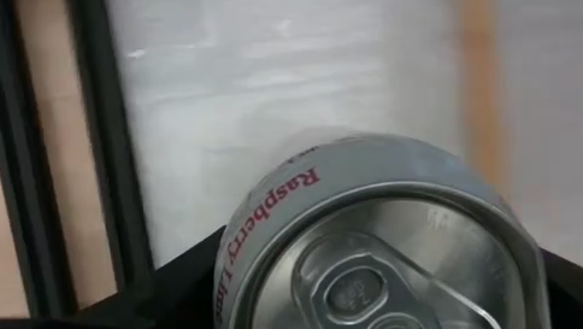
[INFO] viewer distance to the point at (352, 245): 69 millimetres
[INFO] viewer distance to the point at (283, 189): 76 millimetres
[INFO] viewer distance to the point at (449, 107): 284 millimetres
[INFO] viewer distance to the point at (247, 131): 276 millimetres
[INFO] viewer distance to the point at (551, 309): 69 millimetres
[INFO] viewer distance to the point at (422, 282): 70 millimetres
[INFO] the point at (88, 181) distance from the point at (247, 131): 110 millimetres
